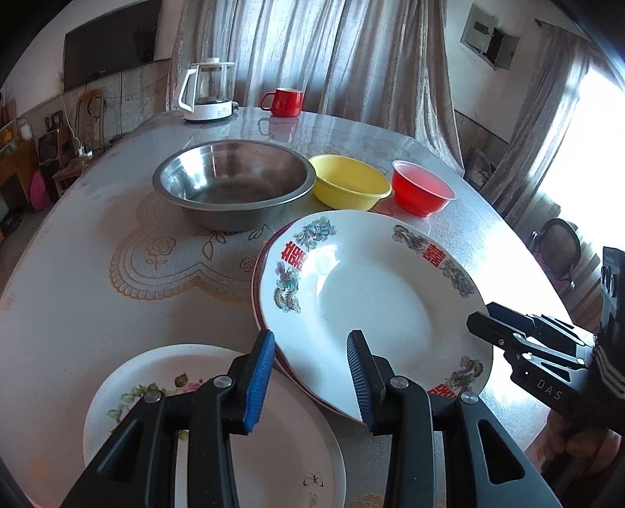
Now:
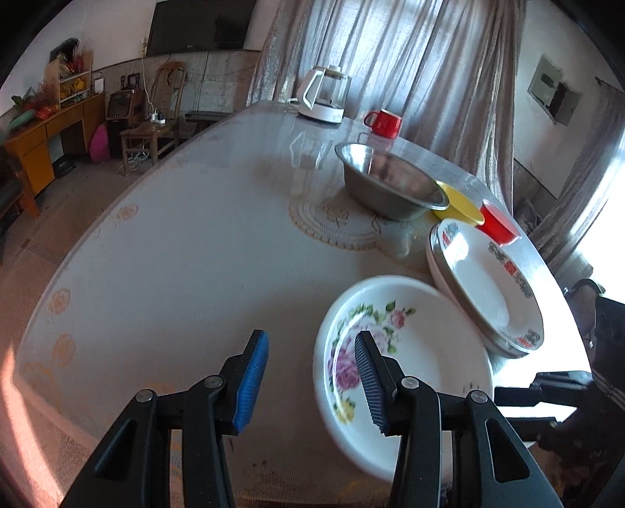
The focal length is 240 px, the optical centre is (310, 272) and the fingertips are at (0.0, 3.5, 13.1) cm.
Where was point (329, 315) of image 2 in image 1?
[89, 414]
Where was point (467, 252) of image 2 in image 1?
[350, 253]
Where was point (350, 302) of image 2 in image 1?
[113, 391]
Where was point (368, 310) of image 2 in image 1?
[152, 389]
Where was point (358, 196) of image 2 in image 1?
[189, 216]
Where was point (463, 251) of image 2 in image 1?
[340, 254]
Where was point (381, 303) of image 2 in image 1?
[166, 378]
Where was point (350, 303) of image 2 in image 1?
[116, 391]
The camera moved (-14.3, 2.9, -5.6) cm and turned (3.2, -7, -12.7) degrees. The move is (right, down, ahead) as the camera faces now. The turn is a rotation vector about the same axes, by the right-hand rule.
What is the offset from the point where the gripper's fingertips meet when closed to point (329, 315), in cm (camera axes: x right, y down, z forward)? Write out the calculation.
In image 1: (89, 414)
Lens distortion: too large to triangulate
Depth ≈ 14.2 cm
Right of the camera = (x - centre x) * depth / focal length = (329 - 310) * 14.2 / 240 = 1.1 cm
Down from the camera = (y - centre y) * depth / focal length = (315 - 272) * 14.2 / 240 = 2.5 cm
From the fingertips = (right, down, depth) - fingertips = (1.1, 2.5, 14.2) - (0.0, 3.5, 13.1) = (1.1, -1.0, 1.1) cm
Between the fingers? maybe
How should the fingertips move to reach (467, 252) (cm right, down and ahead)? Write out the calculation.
In image 1: (350, 253)
Lens distortion: too large to triangulate
Depth ≈ 26.6 cm
Right of the camera ≈ 20.7 cm
Down from the camera ≈ -2.6 cm
From the fingertips = (right, down, depth) - fingertips = (20.7, -2.6, 26.6) - (0.0, 3.5, 13.1) = (20.7, -6.1, 13.5) cm
Between the fingers? no
